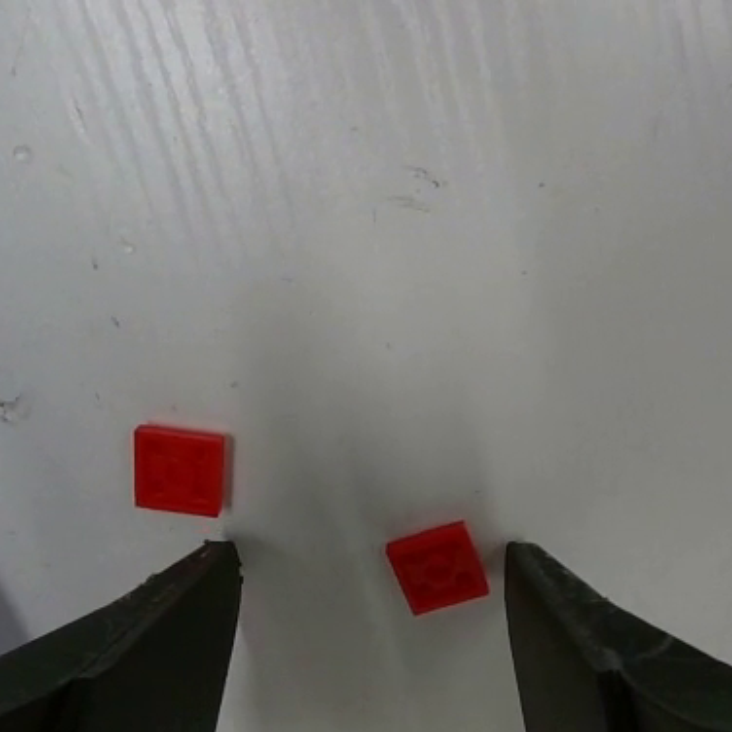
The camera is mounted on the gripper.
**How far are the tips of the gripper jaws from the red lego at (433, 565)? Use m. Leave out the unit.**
0.013

